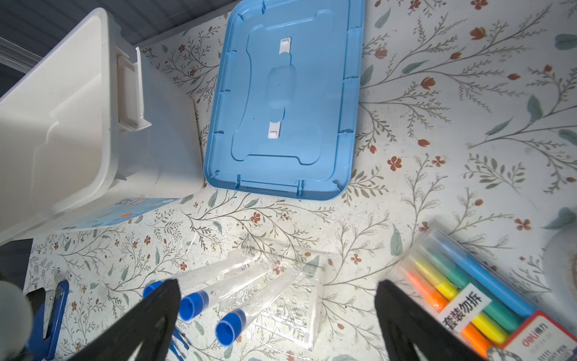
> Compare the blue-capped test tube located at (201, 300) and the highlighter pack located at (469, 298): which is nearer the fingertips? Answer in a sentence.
Comparing distances from the fingertips to the blue-capped test tube located at (201, 300) and to the highlighter pack located at (469, 298), the shorter one belongs to the blue-capped test tube.
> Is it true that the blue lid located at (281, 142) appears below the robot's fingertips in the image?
No.
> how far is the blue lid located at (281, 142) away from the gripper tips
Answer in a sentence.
Distance from the claw tips to the blue lid located at (281, 142) is estimated at 0.245 m.
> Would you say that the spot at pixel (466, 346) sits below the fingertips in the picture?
Yes.
